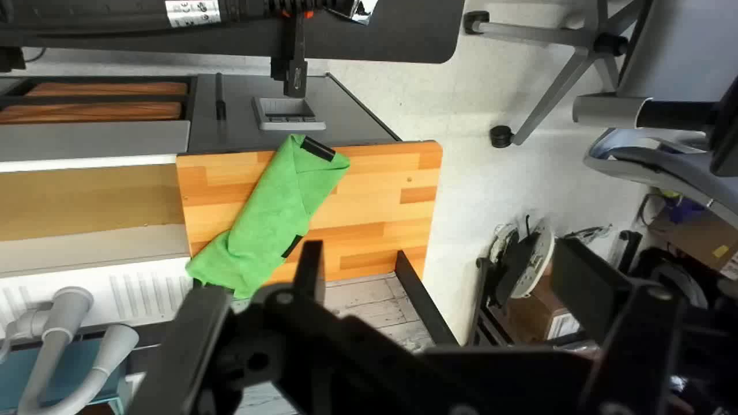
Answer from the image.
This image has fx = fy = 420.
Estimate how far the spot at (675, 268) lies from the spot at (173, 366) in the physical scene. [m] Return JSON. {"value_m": 2.228}
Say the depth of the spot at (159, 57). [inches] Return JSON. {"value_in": 39.4}
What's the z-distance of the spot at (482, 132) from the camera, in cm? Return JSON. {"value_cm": 137.4}
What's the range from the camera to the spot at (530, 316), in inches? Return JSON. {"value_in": 61.0}
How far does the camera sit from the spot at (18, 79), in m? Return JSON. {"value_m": 0.879}
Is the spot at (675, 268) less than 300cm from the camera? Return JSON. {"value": true}
